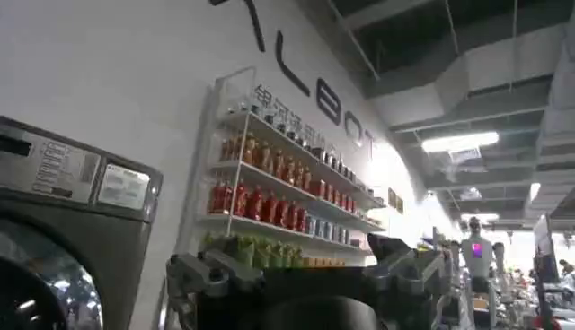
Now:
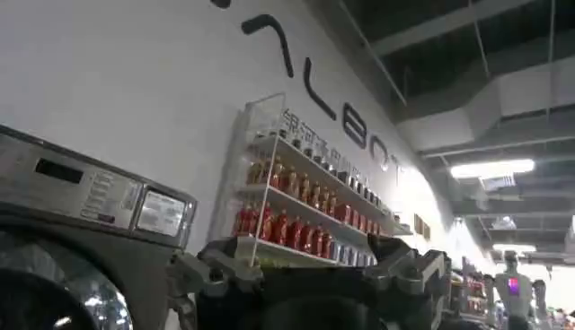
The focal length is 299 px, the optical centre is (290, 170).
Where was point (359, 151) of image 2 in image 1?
[334, 126]
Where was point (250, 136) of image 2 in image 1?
[221, 112]
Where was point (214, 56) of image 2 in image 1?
[179, 27]
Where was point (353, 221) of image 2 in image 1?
[328, 195]
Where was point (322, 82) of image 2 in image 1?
[294, 57]
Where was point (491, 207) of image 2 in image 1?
[460, 179]
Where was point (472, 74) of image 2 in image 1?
[442, 49]
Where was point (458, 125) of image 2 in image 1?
[429, 100]
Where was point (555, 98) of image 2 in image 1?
[518, 72]
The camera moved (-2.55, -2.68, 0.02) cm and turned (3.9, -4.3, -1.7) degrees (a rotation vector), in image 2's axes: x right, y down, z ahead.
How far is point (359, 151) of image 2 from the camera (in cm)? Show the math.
Same point in image 1: (334, 126)
Lens distortion: small
Without the rotation = (334, 126) rotated by (-3.9, 4.3, 1.7) degrees = (358, 148)
Parallax in y = 148 - 151 = -3 px, too small to triangulate
Depth by eye: about 369.3 cm
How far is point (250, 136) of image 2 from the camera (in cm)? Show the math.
Same point in image 1: (221, 112)
Lens distortion: small
Without the rotation = (221, 112) rotated by (-3.9, 4.3, 1.7) degrees = (246, 132)
Parallax in x = 246 - 250 = -4 px, too small to triangulate
Depth by eye: about 203.5 cm
